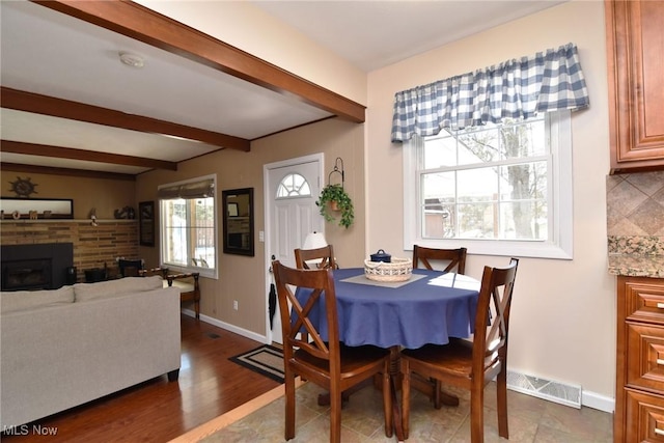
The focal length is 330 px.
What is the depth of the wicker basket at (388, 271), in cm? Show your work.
Opposite edges: (364, 269), (412, 269)
Physical size ≈ 28.8 cm
Apparent size = 412 - 364 = 48 px
Depth = focal length · physical size / apparent size = 330 · 28.8 / 48 = 198.0 cm
